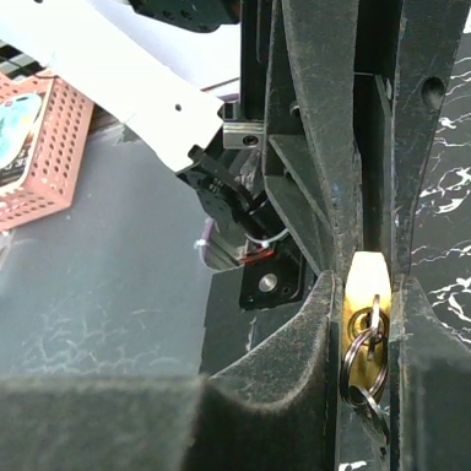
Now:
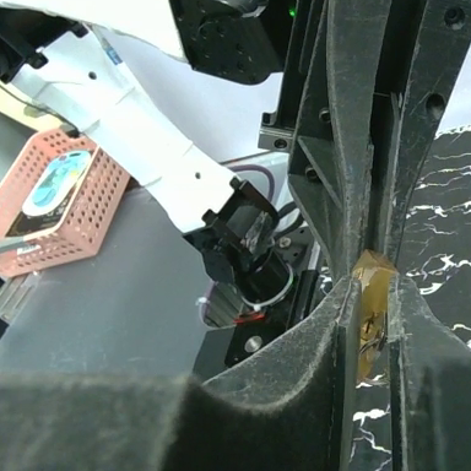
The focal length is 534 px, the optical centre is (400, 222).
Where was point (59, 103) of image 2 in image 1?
[7, 33]
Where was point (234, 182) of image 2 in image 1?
[223, 112]
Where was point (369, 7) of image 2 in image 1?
moved
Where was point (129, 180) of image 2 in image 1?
[90, 122]
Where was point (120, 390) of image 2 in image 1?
on the gripper
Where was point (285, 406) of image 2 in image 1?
on the gripper
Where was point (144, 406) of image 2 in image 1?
on the gripper
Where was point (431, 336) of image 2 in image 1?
on the gripper
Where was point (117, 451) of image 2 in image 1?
on the gripper
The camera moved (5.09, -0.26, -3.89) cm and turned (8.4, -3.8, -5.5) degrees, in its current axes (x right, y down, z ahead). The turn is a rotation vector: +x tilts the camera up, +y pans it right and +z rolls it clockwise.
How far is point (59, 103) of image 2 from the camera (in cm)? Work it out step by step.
Match in image 1: (7, 33)
Lens distortion: too large to triangulate
Estimated depth: about 44.2 cm
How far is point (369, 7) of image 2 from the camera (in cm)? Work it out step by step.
Match in image 1: it moved, so can't triangulate
Estimated depth: about 18.7 cm
